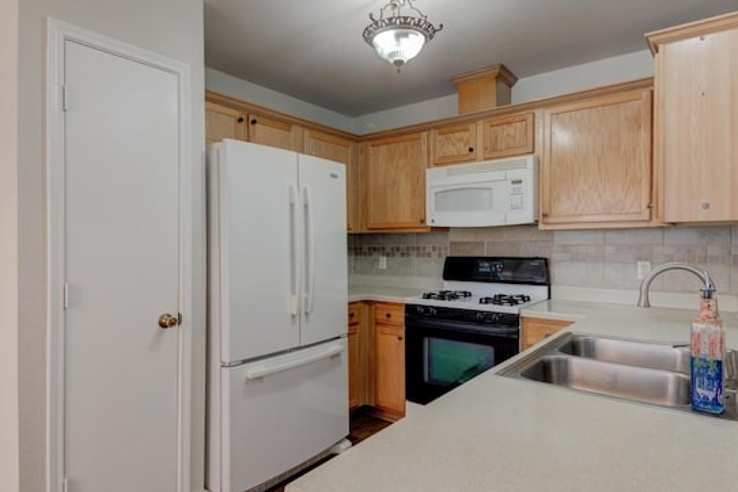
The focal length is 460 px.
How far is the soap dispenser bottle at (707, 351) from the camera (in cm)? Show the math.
Opposite edges: (708, 288), (708, 414)
True span ≈ 27.2 cm
Apparent span = 414 - 288 = 126 px
Distance from the camera = focal length * true span / apparent span = 460 * 27.2 / 126 = 99.3 cm
